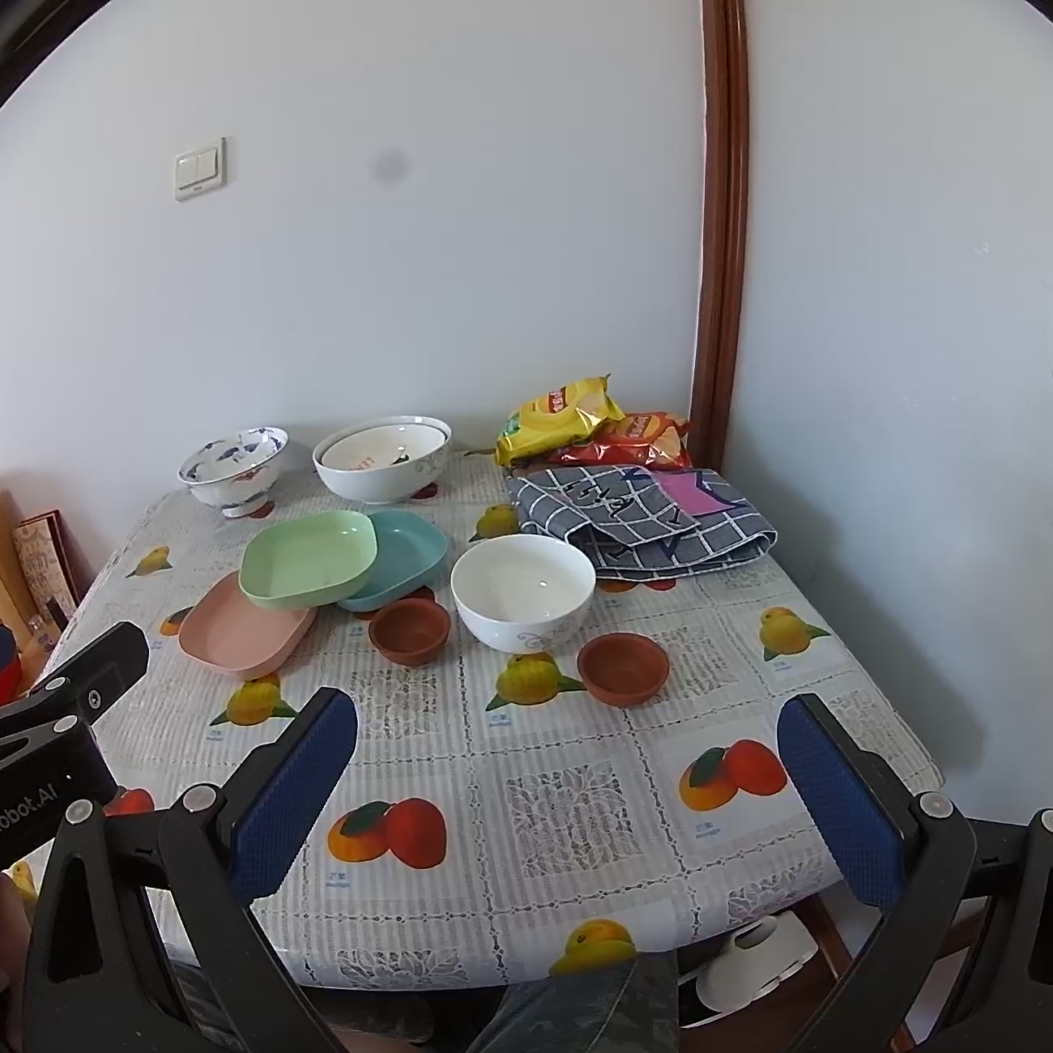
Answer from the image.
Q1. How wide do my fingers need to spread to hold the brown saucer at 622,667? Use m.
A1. 0.072 m wide.

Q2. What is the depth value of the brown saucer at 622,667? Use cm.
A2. It's roughly 39.6 cm from the lens.

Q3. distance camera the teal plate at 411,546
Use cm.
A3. The teal plate at 411,546 sits about 54.4 cm away.

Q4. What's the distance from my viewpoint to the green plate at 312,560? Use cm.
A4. About 47.0 cm from the camera.

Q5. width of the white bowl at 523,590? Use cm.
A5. That'd be about 11.8 cm.

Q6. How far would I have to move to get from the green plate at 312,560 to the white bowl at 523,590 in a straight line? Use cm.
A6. Around 22.5 cm, point to point.

